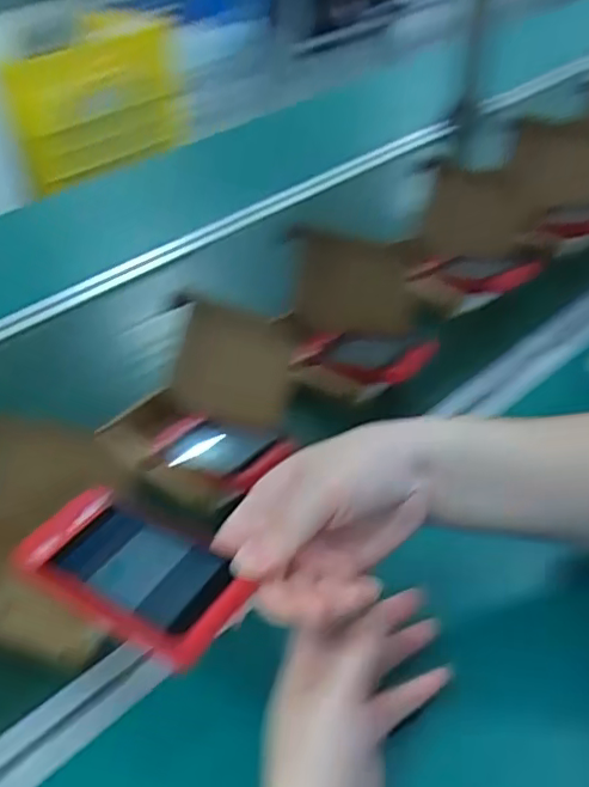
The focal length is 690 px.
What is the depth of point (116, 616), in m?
0.340
